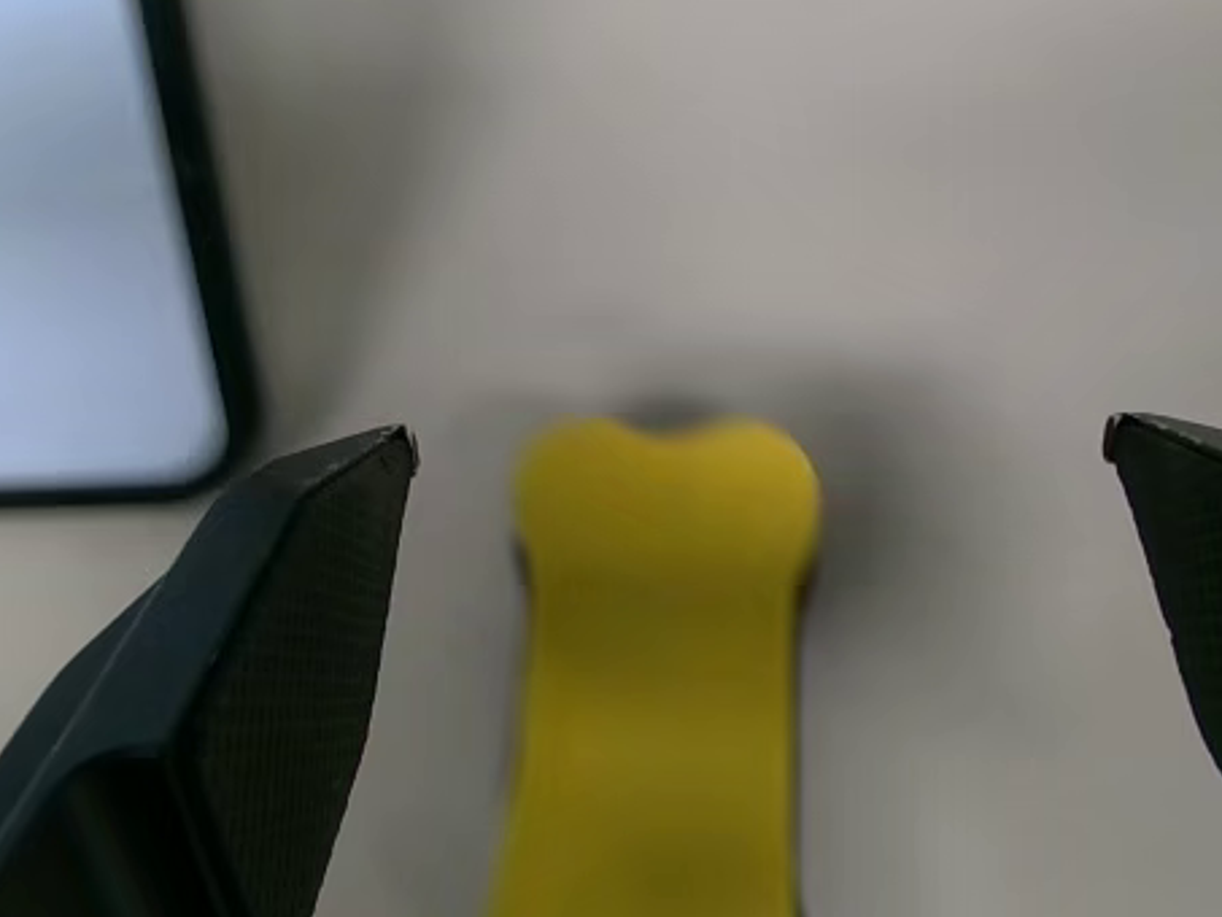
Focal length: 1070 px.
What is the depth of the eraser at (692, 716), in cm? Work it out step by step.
Real size ~ 2.9 cm
Endpoints: (519, 711), (794, 719)
Apparent size = sqrt((794 - 519)**2 + (719 - 711)**2) = 275 px
Distance = focal length * real size / apparent size = 1070 * 2.9 / 275 = 11.3 cm
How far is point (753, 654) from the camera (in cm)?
11.4
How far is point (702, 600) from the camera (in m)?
0.115
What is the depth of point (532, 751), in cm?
11.1
